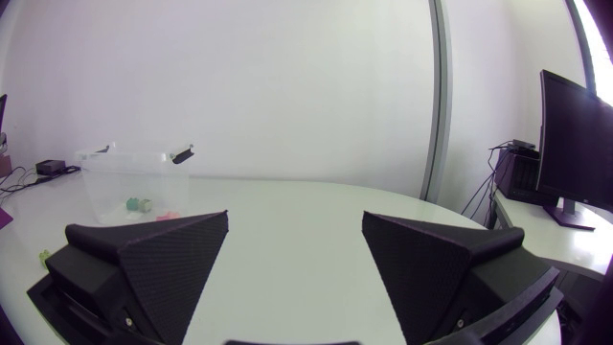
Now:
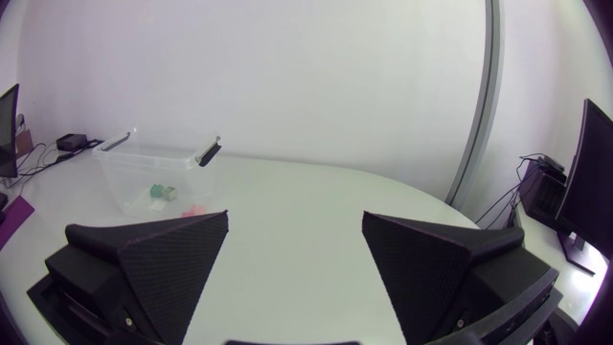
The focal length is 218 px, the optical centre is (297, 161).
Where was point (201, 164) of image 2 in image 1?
[175, 161]
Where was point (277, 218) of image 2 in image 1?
[250, 223]
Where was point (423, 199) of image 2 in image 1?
[396, 199]
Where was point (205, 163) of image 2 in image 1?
[179, 161]
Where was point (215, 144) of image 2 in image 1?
[189, 150]
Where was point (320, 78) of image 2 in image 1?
[284, 97]
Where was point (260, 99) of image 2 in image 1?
[229, 121]
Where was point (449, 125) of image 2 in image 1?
[412, 130]
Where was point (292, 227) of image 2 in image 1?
[265, 228]
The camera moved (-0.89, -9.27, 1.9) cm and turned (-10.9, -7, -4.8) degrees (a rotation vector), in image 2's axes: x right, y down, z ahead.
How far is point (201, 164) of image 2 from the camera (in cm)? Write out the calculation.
In image 1: (175, 161)
Lens distortion: too large to triangulate
Estimated depth: about 35.9 cm
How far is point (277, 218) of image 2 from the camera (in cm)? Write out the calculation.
In image 1: (250, 223)
Lens distortion: small
Corrected for the turn = (250, 223) rotated by (10.9, 7, 4.8) degrees = (275, 176)
Parallax in y = 176 - 218 = -42 px
Pixels from centre = 176 - 161 = 15 px
Depth = (focal length * move down - pixels from centre * move ahead) / parallax = (218 * (-9.27) - 15 * 1.9) / (-42) = (-2020.86 - 28.5) / (-42) = -2049.36 / (-42) = 48.8 cm
